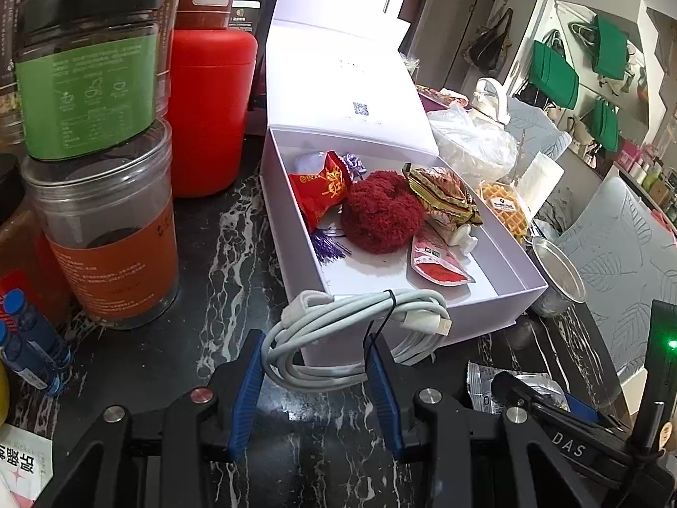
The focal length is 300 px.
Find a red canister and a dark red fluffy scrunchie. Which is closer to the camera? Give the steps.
Red canister: pixel (212, 68), depth ≈ 18.0 cm
Dark red fluffy scrunchie: pixel (382, 213), depth ≈ 23.3 cm
Comparison: 18.0 < 23.3
Answer: red canister
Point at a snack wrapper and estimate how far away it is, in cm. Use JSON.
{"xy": [434, 262], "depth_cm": 26.4}
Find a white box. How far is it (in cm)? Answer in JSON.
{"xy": [485, 306], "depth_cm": 18.3}
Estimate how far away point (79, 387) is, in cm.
12.7
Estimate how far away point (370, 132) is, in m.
0.316
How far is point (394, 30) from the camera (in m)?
0.365
